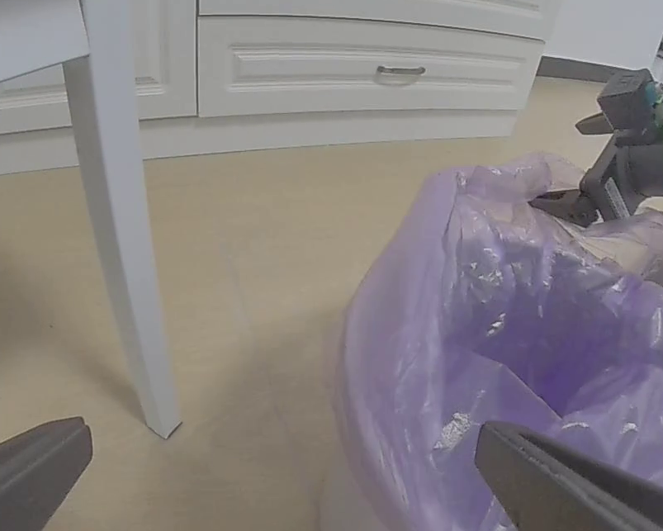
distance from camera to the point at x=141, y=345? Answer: ~27.7 centimeters
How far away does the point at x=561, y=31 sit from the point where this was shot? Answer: ~155.6 centimeters
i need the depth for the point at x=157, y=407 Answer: ~33.4 centimeters
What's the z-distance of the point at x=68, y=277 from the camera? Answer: ~49.2 centimeters
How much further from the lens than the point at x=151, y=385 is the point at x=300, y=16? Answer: ~33.0 centimeters
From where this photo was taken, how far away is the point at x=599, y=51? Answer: ~171.3 centimeters
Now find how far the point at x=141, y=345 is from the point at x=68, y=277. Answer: ~30.1 centimeters
